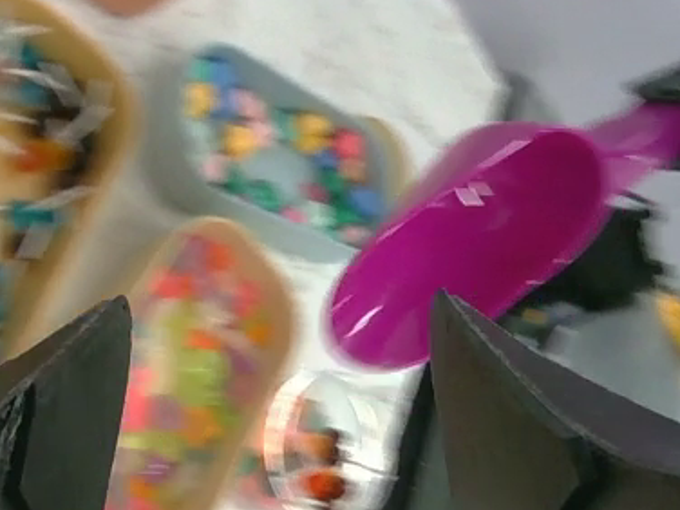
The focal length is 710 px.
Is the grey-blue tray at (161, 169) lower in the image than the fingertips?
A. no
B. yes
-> A
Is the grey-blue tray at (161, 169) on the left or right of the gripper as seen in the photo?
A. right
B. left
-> B
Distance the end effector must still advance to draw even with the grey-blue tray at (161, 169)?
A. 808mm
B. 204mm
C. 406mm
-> B
